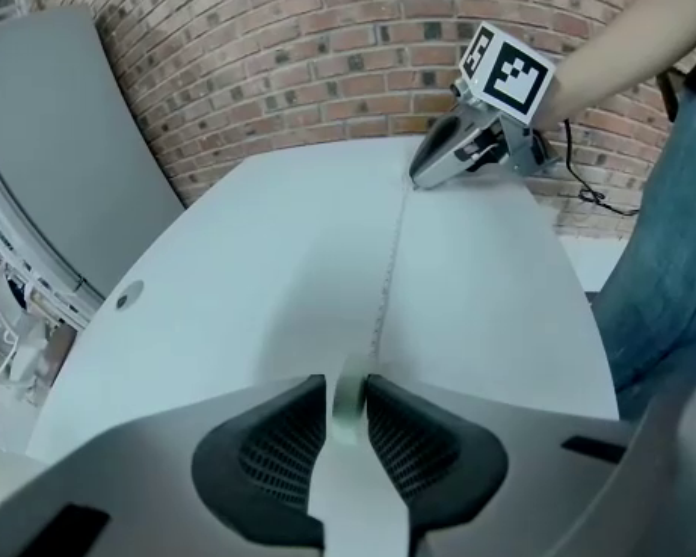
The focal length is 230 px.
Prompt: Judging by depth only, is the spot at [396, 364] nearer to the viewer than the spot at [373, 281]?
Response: yes

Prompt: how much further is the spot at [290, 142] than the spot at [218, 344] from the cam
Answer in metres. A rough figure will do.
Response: Depth difference is 0.43 metres.

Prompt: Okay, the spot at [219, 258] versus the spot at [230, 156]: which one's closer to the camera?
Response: the spot at [219, 258]

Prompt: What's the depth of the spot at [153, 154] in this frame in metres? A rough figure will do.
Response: Maybe 0.69 metres.

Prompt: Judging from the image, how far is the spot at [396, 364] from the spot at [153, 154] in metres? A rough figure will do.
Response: It comes to 1.15 metres.

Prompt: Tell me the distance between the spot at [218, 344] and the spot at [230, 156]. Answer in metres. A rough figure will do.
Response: Estimated: 0.75 metres.

